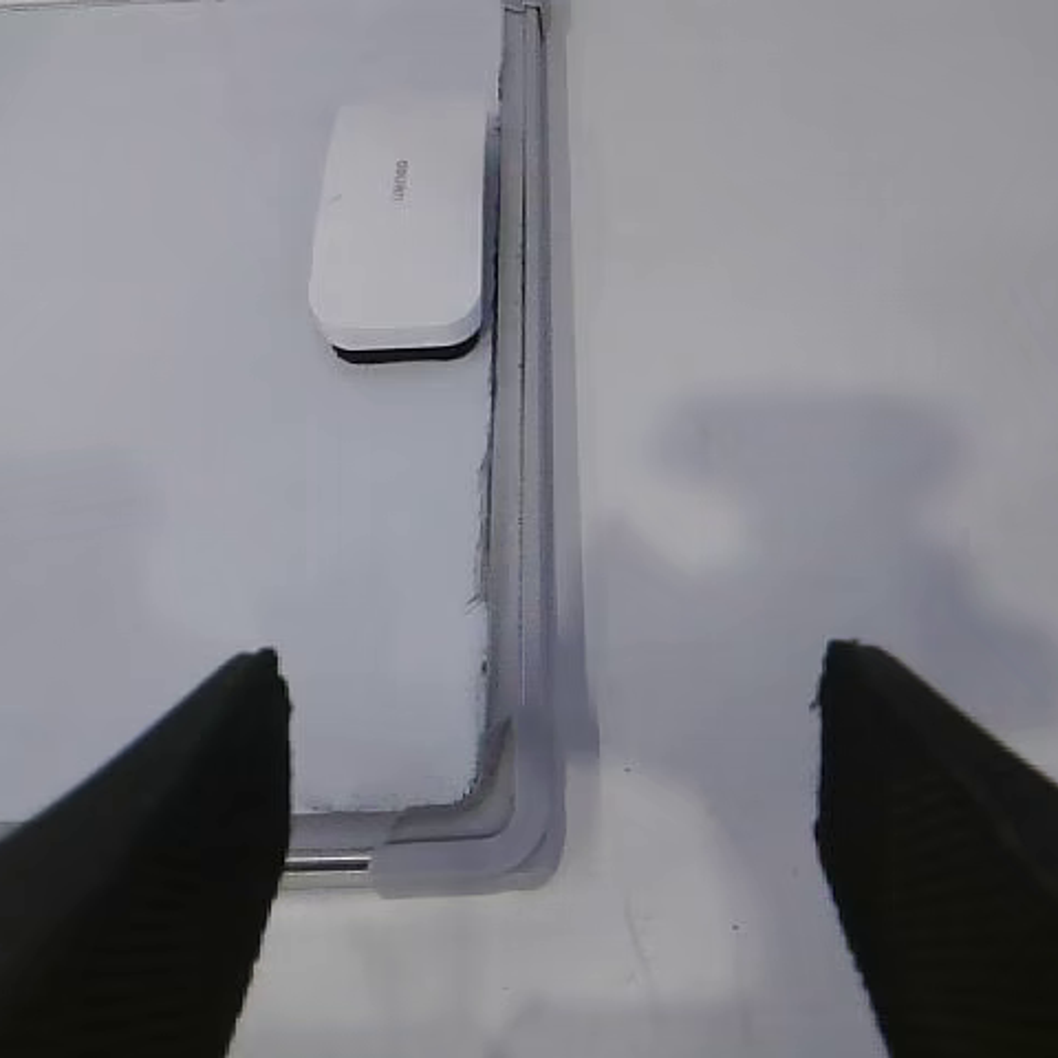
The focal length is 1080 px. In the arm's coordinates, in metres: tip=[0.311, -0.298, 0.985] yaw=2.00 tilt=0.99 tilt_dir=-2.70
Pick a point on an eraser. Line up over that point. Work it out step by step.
Eraser: at (404, 225)
Where the gripper would land: (555, 983)
Error right in the picture ≈ -0.052 m
Error up in the picture ≈ 0.256 m
Picture right, in the arm's axes = (cos(yaw), sin(yaw)) = (cos(2.00), sin(2.00)) = (-0.416, 0.909)
Picture up, in the arm's axes = (-sin(yaw), cos(yaw)) = (-0.909, -0.416)
Move = error right × picture right + error up × picture up = -0.052 × (-0.416, 0.909) + 0.256 × (-0.909, -0.416) = (-0.211, -0.154) m
Goal = tip + move = (0.311, -0.298) + (-0.211, -0.154) = (0.100, -0.452) m
Distance to move = √((-0.211)² + (-0.154)²) = 0.261 m
Lined up to begin with (within 0.02 m)? 0.261 ≥ 0.02, so no
